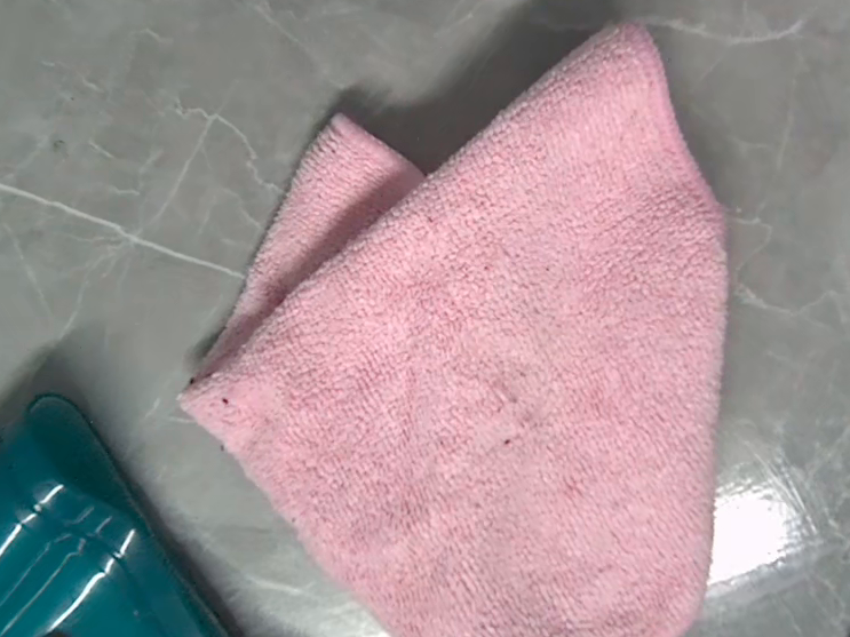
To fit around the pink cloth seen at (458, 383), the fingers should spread 16.1 centimetres.
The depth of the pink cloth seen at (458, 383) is 22.8 centimetres.
